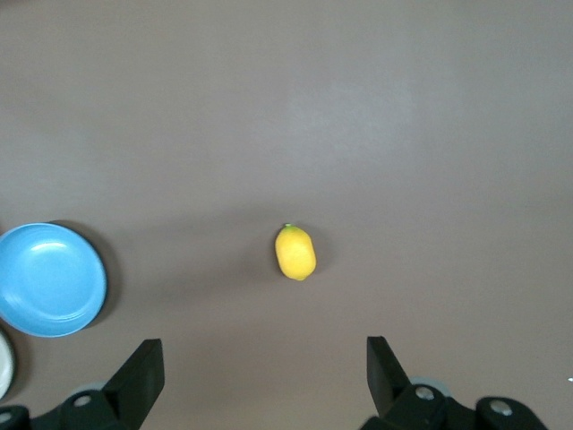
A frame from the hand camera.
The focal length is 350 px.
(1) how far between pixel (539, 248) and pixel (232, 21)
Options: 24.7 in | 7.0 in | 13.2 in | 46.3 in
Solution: 24.7 in
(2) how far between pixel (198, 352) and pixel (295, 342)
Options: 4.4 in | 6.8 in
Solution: 6.8 in
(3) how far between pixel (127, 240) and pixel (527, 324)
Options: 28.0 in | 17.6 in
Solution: 28.0 in
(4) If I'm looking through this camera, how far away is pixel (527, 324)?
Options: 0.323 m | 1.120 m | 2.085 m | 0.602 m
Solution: 0.602 m
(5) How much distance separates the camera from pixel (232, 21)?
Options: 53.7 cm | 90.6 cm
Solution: 53.7 cm
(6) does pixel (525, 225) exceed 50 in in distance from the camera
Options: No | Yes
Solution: No
